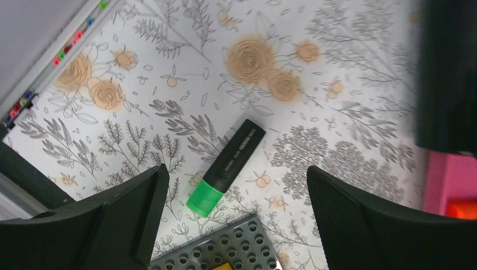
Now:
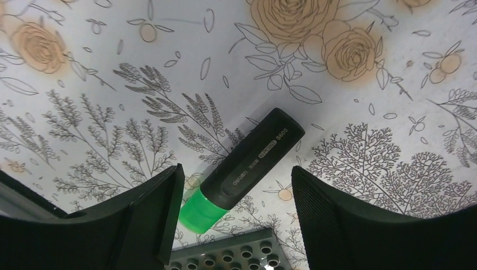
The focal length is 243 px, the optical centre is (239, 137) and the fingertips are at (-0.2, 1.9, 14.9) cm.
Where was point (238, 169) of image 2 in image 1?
[227, 159]
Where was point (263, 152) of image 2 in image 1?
[242, 146]
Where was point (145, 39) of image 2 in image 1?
[170, 85]
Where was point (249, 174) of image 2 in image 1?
[235, 162]
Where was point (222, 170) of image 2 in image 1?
[217, 161]
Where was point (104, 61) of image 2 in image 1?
[144, 99]
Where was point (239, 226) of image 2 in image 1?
[232, 215]
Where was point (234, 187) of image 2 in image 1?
[226, 172]
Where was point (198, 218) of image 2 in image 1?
[203, 202]
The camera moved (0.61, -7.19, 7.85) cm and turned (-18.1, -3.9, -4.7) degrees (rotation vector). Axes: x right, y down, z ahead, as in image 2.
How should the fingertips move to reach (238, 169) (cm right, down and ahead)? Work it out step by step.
Match in image 1: (227, 159)
Lens distortion: small
Corrected for the turn = (227, 159) rotated by (18.1, 3.9, 4.7) degrees = (245, 81)
Parallax in y = 81 - 169 = -88 px
Pixels from centre = 81 - 137 = -56 px
Depth = (focal length · move down - pixels from centre · move ahead) / parallax = (243 · (-7.19) - (-56) · 7.85) / (-88) = (-1747.17 - (-439.6)) / (-88) = -1307.57 / (-88) = 14.9 cm
Right of the camera = (x - centre x) · depth / focal length = (238 - 239) · 14.9 / 243 = -0.1 cm
Down from the camera = (y - centre y) · depth / focal length = (169 - 137) · 14.9 / 243 = 2.0 cm
From the fingertips = (right, down, depth) - fingertips = (-0.1, 2.0, 14.9) - (-0.2, 1.9, 14.9) = (0.1, 0.1, 0.0) cm
Between the fingers? yes
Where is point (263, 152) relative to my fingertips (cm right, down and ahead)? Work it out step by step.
Match in image 1: (242, 146)
Lens distortion: small
Corrected for the turn = (242, 146) rotated by (18.1, 3.9, 4.7) degrees = (262, 68)
Parallax in y = 68 - 152 = -84 px
Pixels from centre = 68 - 137 = -69 px
Depth = (focal length · move down - pixels from centre · move ahead) / parallax = (243 · (-7.19) - (-69) · 7.85) / (-84) = (-1747.17 - (-541.65)) / (-84) = -1205.52 / (-84) = 14.4 cm
Right of the camera = (x - centre x) · depth / focal length = (263 - 239) · 14.4 / 243 = 1.4 cm
Down from the camera = (y - centre y) · depth / focal length = (152 - 137) · 14.4 / 243 = 0.9 cm
From the fingertips = (right, down, depth) - fingertips = (1.4, 0.9, 14.4) - (-0.2, 1.9, 14.9) = (1.6, -1.0, -0.5) cm
Between the fingers? maybe
